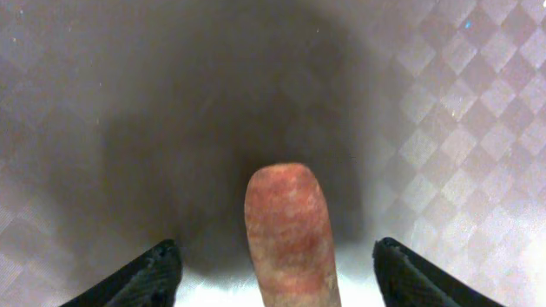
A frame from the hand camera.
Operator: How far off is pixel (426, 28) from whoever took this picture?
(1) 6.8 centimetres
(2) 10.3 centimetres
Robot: (2)
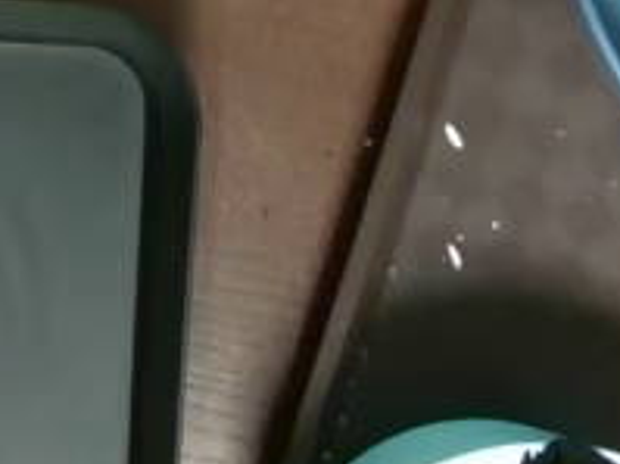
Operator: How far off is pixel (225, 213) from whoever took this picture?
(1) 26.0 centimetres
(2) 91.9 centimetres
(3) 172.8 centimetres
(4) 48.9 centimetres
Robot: (1)
